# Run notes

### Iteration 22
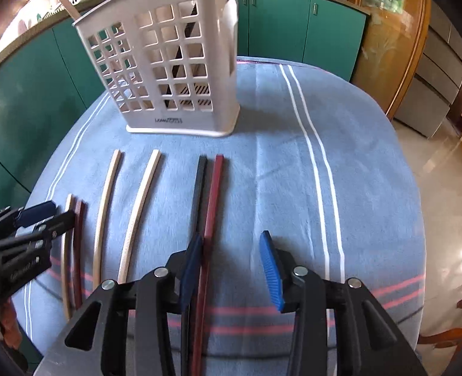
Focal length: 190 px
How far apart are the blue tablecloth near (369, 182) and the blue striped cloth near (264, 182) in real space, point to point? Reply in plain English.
Straight-line distance, the blue tablecloth near (369, 182) to the blue striped cloth near (264, 182): 112 mm.
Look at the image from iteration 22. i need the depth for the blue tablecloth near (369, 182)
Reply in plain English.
From the lens, the blue tablecloth near (369, 182) is about 148 mm away.

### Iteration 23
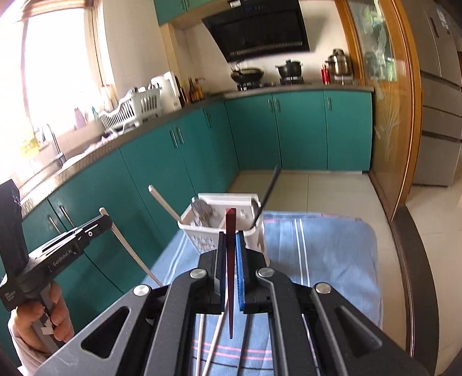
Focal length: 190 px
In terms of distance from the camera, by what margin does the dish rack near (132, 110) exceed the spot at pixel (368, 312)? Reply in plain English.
The difference in camera distance, the dish rack near (132, 110) minus the spot at pixel (368, 312), is 605 mm.
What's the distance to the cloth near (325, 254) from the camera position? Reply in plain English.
From the lens, the cloth near (325, 254) is about 356 mm away.
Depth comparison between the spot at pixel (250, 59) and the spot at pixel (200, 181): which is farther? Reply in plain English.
Ranking the spot at pixel (250, 59) and the spot at pixel (200, 181) by depth, the farther comes out as the spot at pixel (250, 59).

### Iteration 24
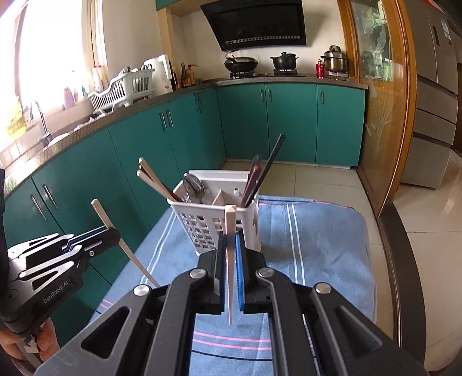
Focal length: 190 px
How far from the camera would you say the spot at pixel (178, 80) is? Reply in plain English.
In camera coordinates, the spot at pixel (178, 80) has a depth of 1525 mm.
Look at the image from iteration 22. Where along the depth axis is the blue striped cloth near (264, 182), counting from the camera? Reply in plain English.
The blue striped cloth near (264, 182) has a depth from the camera of 154 mm.
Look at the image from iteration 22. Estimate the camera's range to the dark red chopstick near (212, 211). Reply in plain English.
From the lens, the dark red chopstick near (212, 211) is about 142 mm away.
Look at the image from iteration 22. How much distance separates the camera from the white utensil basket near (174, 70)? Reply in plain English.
Relative to the camera, the white utensil basket near (174, 70) sits at a depth of 125 mm.
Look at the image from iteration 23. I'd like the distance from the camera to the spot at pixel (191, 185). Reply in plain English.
The distance between the lens and the spot at pixel (191, 185) is 1144 mm.
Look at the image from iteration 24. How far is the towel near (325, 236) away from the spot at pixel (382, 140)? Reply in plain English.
The actual distance between the towel near (325, 236) and the spot at pixel (382, 140) is close to 1088 mm.
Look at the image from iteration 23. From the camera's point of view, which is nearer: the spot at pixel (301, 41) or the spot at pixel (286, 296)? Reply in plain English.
Of the spot at pixel (301, 41) and the spot at pixel (286, 296), nearest the camera position is the spot at pixel (286, 296).
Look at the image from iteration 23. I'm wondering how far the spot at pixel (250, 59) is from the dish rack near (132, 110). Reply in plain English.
Measured in 3D, the distance from the dish rack near (132, 110) to the spot at pixel (250, 59) is 1482 mm.
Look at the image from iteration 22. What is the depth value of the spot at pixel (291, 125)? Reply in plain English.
The photo places the spot at pixel (291, 125) at a depth of 187 mm.
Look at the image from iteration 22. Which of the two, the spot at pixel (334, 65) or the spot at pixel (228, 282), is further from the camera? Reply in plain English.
Ranking the spot at pixel (334, 65) and the spot at pixel (228, 282) by depth, the farther comes out as the spot at pixel (334, 65).
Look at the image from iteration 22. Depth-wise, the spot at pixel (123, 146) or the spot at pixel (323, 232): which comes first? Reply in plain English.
Looking at the spot at pixel (123, 146) and the spot at pixel (323, 232), what sits nearer the lens is the spot at pixel (323, 232).
